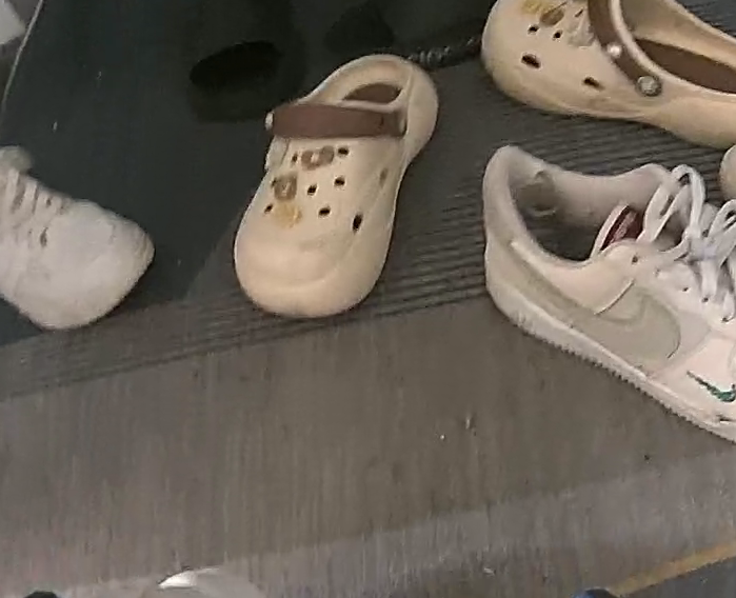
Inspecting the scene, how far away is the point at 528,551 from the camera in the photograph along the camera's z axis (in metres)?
0.414

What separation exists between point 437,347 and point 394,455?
8.0 centimetres

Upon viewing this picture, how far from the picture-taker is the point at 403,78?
61.7 cm

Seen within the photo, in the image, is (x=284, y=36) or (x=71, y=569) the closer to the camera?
(x=71, y=569)

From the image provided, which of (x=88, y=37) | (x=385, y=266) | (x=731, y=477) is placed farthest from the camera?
(x=88, y=37)

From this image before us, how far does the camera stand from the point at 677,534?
1.295 feet

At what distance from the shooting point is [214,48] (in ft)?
2.387

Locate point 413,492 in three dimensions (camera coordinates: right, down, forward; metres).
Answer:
(0.028, 0.114, 0.456)

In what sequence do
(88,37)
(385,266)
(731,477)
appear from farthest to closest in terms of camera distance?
(88,37) → (385,266) → (731,477)

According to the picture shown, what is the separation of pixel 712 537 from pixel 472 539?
138 mm

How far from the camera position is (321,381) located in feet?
1.717

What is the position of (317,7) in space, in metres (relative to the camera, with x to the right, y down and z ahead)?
(-0.051, -0.318, 0.808)

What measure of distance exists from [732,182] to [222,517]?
405mm

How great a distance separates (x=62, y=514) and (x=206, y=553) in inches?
5.06

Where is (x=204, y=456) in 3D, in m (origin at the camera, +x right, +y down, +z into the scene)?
(-0.111, 0.105, 0.514)

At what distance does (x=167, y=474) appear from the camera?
1.686ft

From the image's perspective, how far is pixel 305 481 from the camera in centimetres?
48.0

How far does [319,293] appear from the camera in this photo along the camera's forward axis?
518 mm

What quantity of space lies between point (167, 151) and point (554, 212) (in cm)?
41.3

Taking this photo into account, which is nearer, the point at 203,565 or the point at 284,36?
the point at 203,565

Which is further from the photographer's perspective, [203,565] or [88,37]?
[88,37]

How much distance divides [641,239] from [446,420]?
6.53 inches

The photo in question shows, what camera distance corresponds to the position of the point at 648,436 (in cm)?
43.4
